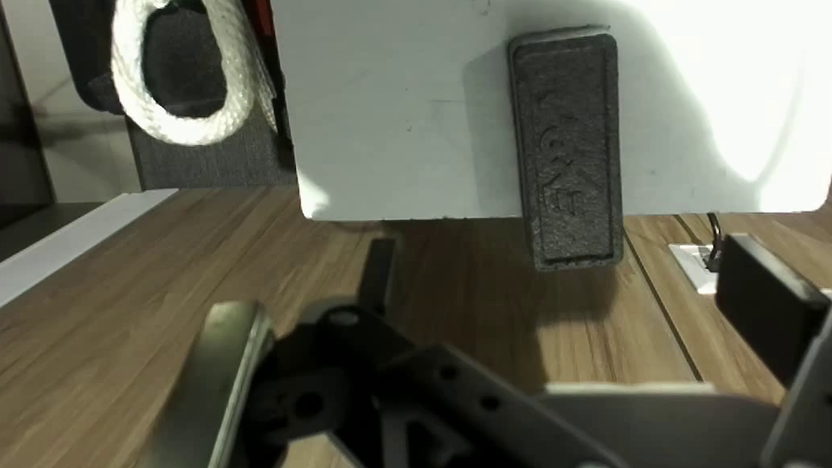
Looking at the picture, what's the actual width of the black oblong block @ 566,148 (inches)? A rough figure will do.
2
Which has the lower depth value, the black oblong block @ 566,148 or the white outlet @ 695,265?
black oblong block
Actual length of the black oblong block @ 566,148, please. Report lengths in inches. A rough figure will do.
5
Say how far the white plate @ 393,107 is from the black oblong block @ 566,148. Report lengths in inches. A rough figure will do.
4
